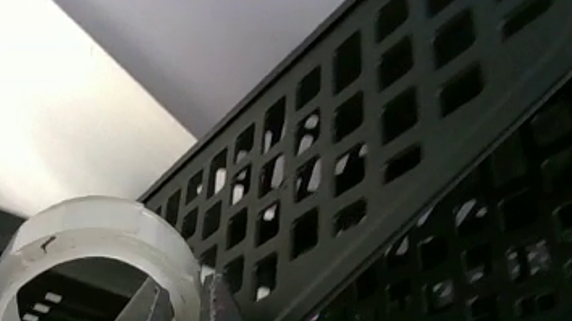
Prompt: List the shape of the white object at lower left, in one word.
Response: Ring

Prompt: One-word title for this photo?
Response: Crate

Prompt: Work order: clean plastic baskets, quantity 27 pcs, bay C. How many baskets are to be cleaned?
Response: 27 pcs

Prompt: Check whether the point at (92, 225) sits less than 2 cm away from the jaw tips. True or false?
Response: False

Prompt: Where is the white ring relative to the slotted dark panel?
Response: To its left

